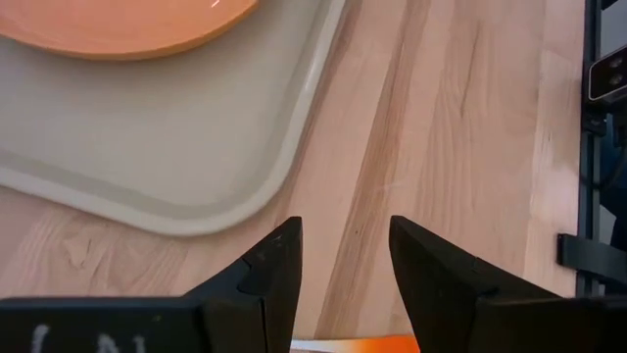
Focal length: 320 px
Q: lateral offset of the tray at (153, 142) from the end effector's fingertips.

Around 12.4 cm left.

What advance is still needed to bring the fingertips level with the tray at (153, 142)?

The tray at (153, 142): 11.8 cm.

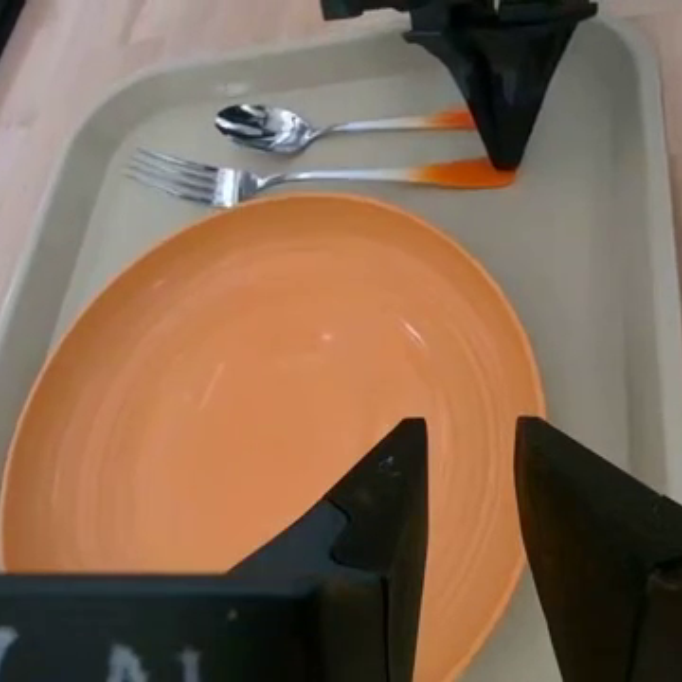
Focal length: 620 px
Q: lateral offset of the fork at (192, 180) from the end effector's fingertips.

Around 15.0 cm left.

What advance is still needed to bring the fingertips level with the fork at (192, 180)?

The fork at (192, 180): 29.7 cm.

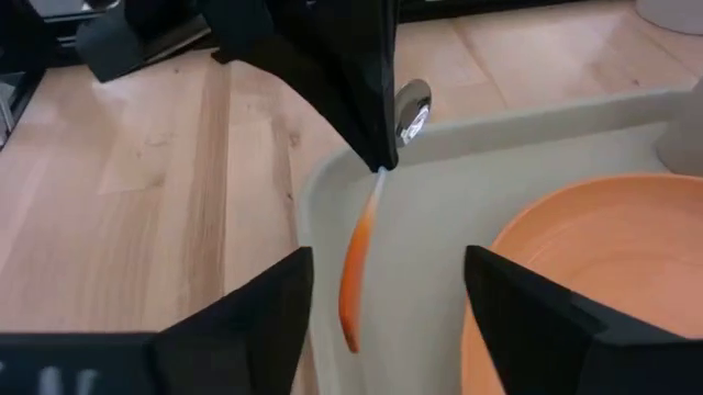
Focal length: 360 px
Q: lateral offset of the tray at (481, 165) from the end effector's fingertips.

Around 8.1 cm right.

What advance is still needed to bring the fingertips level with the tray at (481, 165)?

The tray at (481, 165): 15.1 cm.

